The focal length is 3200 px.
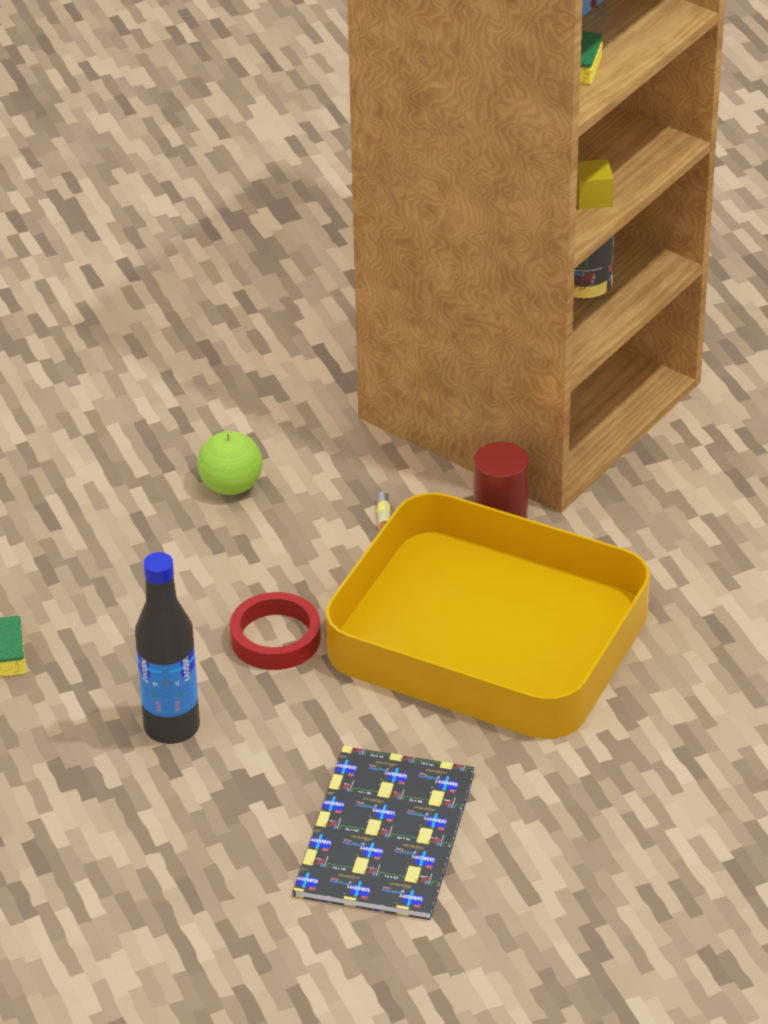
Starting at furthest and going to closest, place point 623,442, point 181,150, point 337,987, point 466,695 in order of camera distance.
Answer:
point 181,150, point 623,442, point 466,695, point 337,987

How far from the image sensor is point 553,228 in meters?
3.376

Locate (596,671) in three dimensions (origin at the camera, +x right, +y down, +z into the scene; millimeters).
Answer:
(224, 168, 3362)

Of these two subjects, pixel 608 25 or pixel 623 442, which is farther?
pixel 623 442

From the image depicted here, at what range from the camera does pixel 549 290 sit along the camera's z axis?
11.263 feet

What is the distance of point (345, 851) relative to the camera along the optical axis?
3226 mm

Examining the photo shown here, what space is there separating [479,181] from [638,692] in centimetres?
57.0

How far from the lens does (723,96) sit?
425.0cm

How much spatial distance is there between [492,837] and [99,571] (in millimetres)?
591

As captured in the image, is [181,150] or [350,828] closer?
[350,828]

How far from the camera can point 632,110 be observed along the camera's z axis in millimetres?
3606

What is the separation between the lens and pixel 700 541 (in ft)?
11.765

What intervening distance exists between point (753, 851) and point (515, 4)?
2.918 ft

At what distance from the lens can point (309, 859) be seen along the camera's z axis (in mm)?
3219

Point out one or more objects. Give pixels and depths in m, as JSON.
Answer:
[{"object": "bottle", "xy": [166, 657], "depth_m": 3.276}]

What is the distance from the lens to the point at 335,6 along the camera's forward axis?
443.1cm

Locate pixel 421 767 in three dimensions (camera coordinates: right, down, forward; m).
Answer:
(0.039, 0.265, 3.313)

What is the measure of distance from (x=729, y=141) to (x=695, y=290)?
1.738 feet
